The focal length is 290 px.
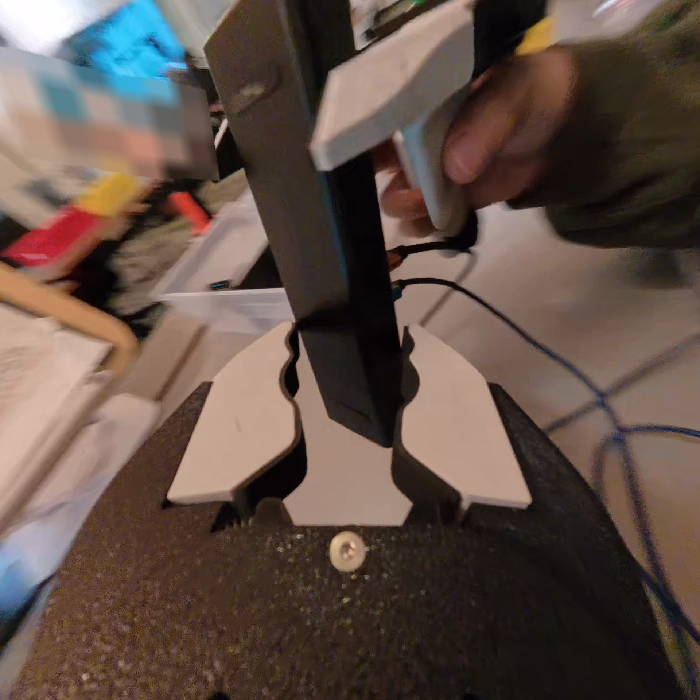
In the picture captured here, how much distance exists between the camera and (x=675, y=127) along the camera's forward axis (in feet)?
0.458

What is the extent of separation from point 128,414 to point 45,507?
0.480ft

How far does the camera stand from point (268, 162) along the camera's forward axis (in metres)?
0.099

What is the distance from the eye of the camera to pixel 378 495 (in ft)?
0.763

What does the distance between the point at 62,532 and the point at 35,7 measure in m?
8.008

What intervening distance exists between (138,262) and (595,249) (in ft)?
15.173

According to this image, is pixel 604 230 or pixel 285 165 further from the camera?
pixel 604 230

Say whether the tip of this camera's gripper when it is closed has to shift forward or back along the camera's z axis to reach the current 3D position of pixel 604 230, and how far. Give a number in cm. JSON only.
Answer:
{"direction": "forward", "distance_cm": 4.2}

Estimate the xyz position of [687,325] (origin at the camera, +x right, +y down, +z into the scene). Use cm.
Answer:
(23.4, -1.7, 20.4)

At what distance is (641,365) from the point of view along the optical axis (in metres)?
0.203

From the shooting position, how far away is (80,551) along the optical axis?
0.052 meters

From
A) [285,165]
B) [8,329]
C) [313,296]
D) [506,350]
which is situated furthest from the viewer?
[8,329]

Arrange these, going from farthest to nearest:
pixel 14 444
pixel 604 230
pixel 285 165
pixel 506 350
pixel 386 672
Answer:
pixel 14 444 > pixel 506 350 > pixel 604 230 > pixel 285 165 > pixel 386 672

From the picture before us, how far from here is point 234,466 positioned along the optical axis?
67 mm

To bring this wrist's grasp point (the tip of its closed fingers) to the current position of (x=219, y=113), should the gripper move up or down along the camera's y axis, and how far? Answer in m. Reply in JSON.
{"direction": "up", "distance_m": 0.200}

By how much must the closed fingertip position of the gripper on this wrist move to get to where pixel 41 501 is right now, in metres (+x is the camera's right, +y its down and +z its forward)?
(-0.440, 0.226, 0.276)

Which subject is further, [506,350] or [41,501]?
[41,501]

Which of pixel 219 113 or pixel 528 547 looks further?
pixel 219 113

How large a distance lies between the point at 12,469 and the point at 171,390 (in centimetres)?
18.1

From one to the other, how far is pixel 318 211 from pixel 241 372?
58 mm

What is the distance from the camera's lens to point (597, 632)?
0.135 feet

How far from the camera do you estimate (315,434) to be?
0.952 ft

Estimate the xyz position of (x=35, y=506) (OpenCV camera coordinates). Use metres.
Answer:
(-0.446, 0.222, 0.417)

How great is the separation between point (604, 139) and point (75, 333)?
1.669 feet

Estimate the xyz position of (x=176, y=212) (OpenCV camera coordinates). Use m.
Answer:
(-2.436, -1.935, 4.119)

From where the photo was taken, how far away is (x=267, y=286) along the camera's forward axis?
1.333ft

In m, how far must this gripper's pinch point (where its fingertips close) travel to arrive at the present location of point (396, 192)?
0.079
